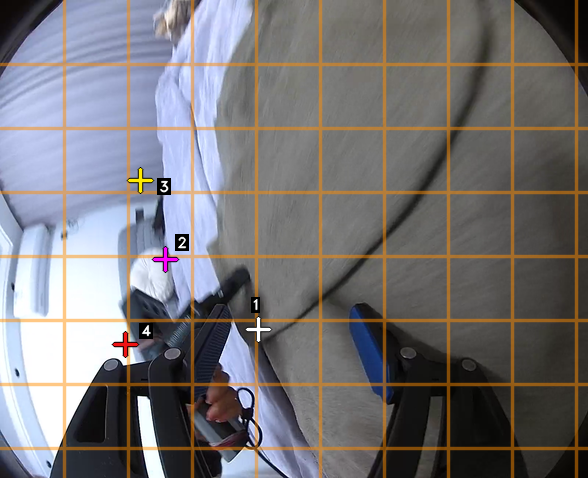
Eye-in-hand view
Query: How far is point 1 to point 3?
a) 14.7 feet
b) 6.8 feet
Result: b
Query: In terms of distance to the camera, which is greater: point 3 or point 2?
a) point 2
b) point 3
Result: b
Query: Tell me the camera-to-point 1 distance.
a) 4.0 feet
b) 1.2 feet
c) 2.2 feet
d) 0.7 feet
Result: d
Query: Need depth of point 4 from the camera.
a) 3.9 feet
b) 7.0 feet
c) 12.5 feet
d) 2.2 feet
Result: a
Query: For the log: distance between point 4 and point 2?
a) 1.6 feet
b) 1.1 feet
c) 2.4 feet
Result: c
